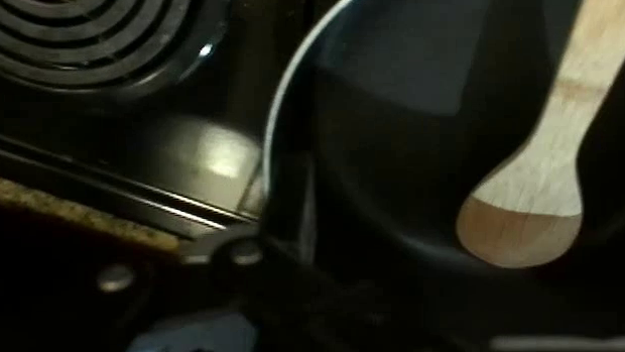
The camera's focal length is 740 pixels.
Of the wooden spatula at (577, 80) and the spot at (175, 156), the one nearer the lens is the wooden spatula at (577, 80).
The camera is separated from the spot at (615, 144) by 15 inches.
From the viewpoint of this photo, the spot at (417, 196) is 16 inches away.
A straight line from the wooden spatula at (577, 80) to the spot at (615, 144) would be 5 inches long.
